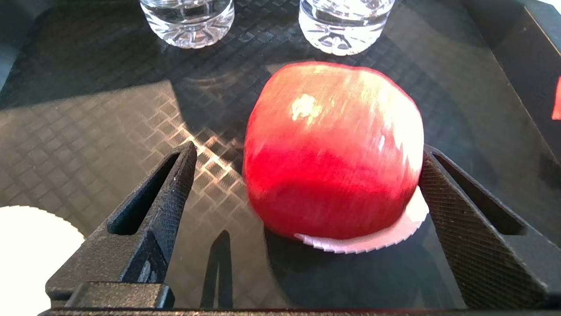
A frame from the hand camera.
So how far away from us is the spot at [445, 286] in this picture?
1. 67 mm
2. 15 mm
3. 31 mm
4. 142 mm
4
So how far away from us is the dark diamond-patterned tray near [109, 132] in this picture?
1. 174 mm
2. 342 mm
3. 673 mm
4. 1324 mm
1
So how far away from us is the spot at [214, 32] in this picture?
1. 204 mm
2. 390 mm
1
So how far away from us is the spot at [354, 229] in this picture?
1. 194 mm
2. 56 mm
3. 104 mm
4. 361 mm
3
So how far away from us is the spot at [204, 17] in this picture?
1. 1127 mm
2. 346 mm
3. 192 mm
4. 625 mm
3
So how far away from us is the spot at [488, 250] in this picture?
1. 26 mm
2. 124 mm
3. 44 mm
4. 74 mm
4
